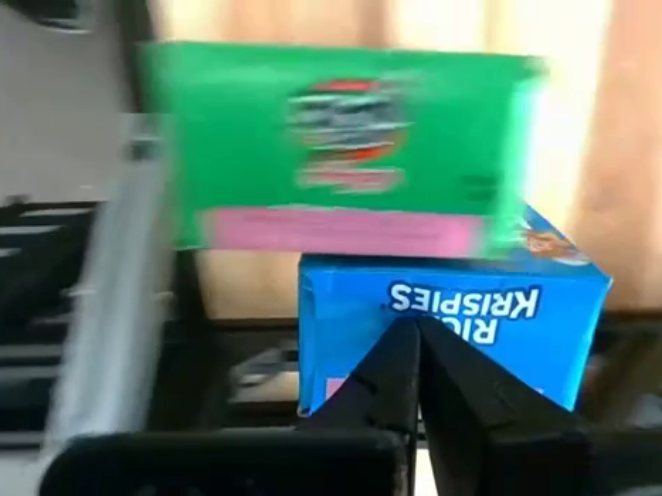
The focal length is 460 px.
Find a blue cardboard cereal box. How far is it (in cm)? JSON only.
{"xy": [518, 303], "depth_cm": 10.3}
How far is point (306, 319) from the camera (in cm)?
10.4
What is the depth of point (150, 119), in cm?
19.8
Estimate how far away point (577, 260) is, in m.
0.11
